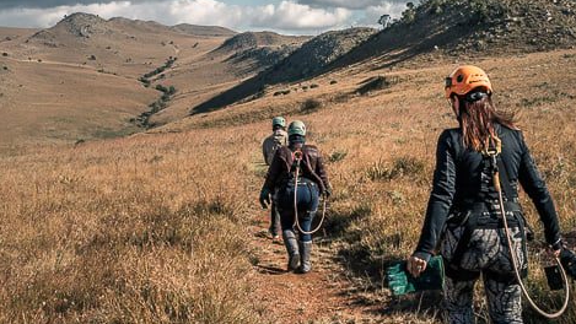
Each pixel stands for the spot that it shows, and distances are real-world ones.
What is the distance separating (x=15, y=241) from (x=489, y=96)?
6665mm

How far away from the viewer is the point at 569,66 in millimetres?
35977

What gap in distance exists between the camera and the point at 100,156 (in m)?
23.2

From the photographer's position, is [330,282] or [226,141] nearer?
[330,282]

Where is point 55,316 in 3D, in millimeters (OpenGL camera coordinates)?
(-2003, -1335, -3841)

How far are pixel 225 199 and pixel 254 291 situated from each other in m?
3.91

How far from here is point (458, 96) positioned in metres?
2.95

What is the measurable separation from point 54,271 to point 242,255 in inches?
92.4

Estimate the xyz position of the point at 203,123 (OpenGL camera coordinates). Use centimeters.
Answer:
(-969, 450, -4979)

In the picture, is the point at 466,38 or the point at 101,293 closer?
the point at 101,293

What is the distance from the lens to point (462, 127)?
9.53ft

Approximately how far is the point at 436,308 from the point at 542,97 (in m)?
24.8

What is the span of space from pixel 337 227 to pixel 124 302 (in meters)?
4.54

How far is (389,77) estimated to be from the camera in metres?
50.6

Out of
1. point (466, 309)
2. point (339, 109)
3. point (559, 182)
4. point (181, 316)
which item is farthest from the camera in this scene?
point (339, 109)

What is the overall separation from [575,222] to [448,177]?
3.90m

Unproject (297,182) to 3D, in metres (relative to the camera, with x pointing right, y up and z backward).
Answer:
(0.16, -0.30, -6.37)

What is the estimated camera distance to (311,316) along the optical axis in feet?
16.2

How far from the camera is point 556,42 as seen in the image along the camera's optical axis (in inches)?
2457

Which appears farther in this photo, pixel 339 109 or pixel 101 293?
pixel 339 109

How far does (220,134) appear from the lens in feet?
104

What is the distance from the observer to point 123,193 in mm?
9938

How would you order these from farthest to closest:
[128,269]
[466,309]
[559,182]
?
[559,182], [128,269], [466,309]
